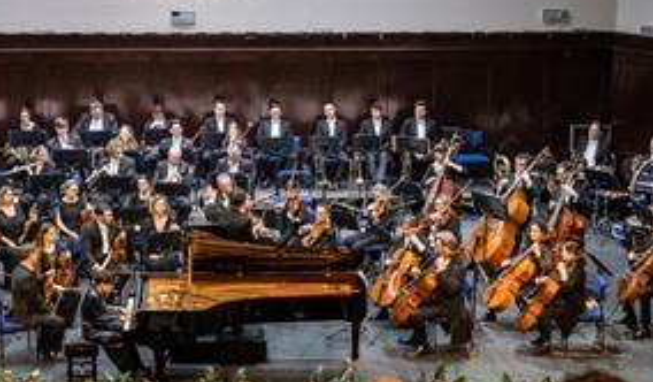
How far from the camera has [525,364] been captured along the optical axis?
1359cm

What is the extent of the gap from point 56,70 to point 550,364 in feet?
36.2

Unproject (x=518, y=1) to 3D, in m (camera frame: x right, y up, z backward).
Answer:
(2.93, 2.92, -22.80)

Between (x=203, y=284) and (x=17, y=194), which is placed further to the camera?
(x=17, y=194)

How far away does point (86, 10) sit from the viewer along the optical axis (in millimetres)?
22076

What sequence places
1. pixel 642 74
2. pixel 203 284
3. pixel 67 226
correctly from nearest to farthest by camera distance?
pixel 203 284 < pixel 67 226 < pixel 642 74

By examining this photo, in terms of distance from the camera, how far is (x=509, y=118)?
75.3 ft

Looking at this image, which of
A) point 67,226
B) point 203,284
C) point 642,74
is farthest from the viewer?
point 642,74

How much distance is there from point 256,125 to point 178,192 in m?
5.81

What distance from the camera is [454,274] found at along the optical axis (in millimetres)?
13706

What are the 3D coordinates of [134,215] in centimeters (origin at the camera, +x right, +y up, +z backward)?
(-199, -25, -1492)

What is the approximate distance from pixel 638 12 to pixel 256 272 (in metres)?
11.1

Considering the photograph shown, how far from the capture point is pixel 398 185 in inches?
666

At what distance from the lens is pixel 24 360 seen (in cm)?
1325

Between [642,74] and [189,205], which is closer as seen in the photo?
[189,205]

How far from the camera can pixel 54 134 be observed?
70.9 feet

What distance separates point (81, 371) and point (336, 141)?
8.13 meters

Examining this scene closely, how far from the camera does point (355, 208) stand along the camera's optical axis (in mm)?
17831

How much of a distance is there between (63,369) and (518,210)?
5.03 meters

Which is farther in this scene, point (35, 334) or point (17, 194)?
point (17, 194)

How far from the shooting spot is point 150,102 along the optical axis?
2235 cm

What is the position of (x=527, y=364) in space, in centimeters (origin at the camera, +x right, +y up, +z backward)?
(183, -160, -1358)

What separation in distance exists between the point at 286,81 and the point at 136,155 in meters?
4.62
